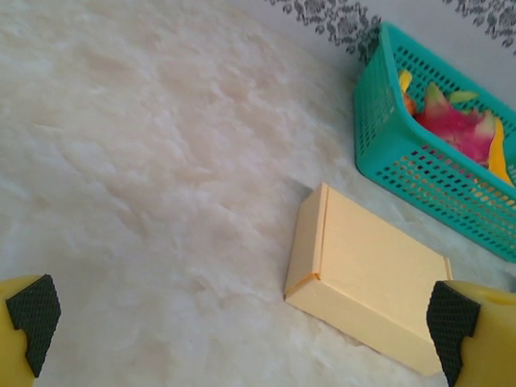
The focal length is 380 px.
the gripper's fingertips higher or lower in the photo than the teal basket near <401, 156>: Lower.
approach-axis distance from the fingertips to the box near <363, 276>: 16 cm.
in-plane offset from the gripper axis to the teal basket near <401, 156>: Right: 17 cm and down: 11 cm.
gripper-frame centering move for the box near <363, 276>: Right: 10 cm and down: 14 cm.
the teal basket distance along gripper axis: 31 cm.
